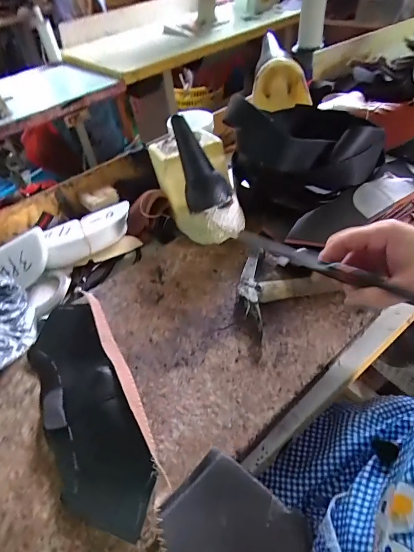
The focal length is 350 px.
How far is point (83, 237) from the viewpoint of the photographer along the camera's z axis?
1.870ft

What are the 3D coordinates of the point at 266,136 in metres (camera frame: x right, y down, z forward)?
(0.082, -0.191, 0.480)

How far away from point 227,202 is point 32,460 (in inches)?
15.50

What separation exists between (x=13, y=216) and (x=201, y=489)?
0.563 metres

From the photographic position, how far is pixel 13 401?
1.307ft

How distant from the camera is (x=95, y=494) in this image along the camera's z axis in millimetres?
306

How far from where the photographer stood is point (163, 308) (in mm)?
469

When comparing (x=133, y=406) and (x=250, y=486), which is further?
(x=133, y=406)

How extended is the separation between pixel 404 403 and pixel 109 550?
1.191 ft

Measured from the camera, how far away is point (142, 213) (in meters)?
0.603

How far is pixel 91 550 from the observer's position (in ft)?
0.974

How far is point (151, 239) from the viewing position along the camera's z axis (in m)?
0.608

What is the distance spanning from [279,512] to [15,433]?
11.21 inches

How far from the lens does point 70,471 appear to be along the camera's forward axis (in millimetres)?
318

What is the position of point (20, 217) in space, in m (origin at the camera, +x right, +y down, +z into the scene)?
(-0.335, -0.105, 0.631)

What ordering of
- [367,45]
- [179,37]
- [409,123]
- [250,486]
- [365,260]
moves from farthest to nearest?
1. [179,37]
2. [367,45]
3. [409,123]
4. [365,260]
5. [250,486]

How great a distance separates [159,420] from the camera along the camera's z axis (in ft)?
1.194

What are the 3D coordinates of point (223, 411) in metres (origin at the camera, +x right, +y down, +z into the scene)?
(0.018, 0.141, 0.364)

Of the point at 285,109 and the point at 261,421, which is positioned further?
the point at 285,109

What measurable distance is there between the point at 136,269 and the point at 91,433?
0.825ft

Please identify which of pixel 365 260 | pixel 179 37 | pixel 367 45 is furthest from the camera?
pixel 179 37

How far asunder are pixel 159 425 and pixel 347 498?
200 mm
